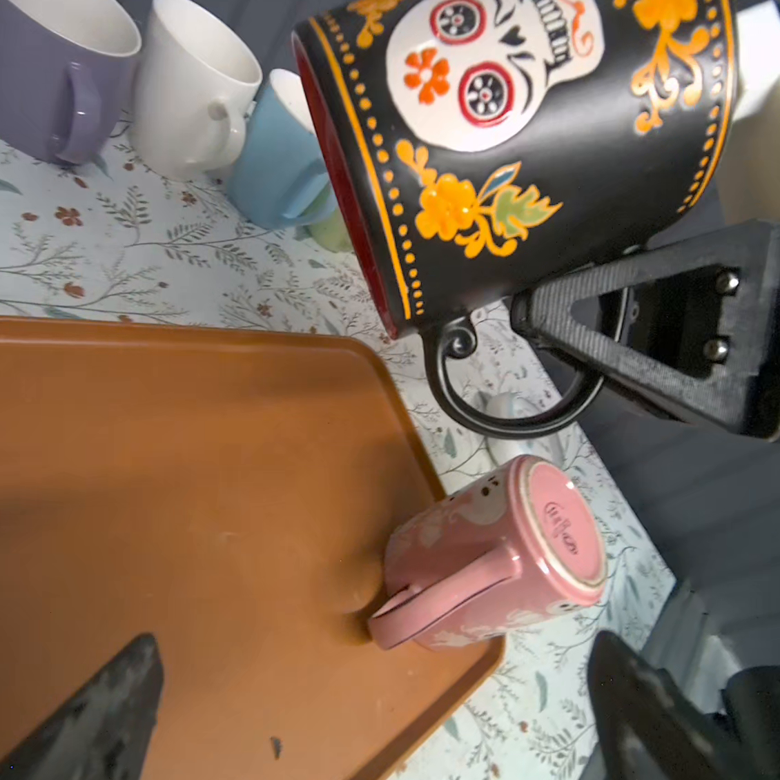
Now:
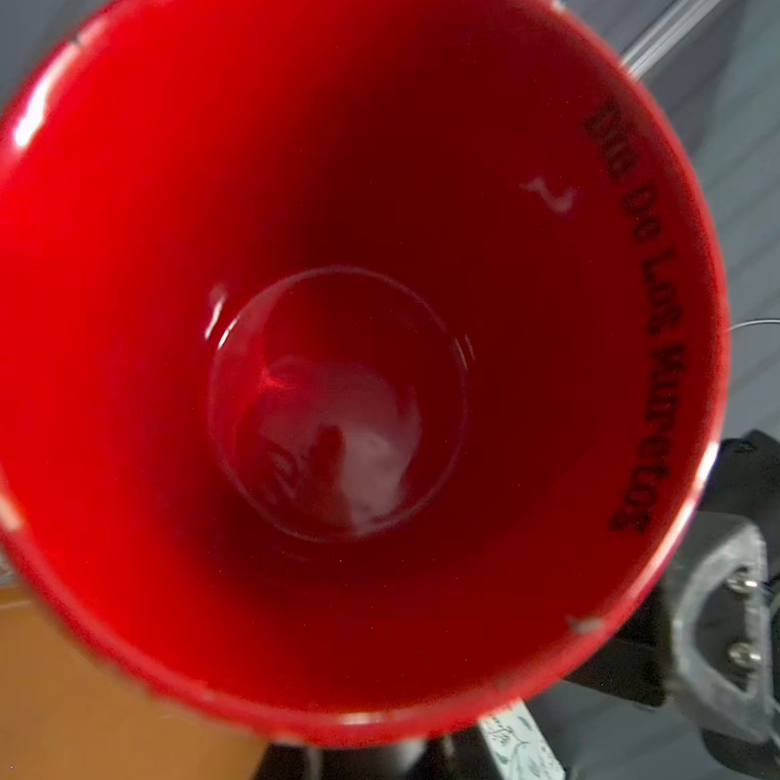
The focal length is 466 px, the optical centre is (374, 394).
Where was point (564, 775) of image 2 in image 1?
[675, 584]
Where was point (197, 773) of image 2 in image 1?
[309, 499]
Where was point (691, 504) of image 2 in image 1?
moved
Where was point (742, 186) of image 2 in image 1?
out of view
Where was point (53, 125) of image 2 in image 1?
out of view
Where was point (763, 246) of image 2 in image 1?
out of view
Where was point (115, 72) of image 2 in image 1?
out of view
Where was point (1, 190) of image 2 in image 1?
moved
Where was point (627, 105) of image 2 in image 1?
moved
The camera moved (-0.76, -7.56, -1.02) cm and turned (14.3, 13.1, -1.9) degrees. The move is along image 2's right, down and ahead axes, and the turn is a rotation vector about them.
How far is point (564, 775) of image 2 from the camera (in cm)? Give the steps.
Match in image 1: (675, 584)
Lens distortion: small, but non-square pixels can throw off triangulation
Estimated depth ~ 60.9 cm
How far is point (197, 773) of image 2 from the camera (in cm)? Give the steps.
Match in image 1: (309, 499)
Lens distortion: small, but non-square pixels can throw off triangulation
Estimated depth ~ 27.6 cm
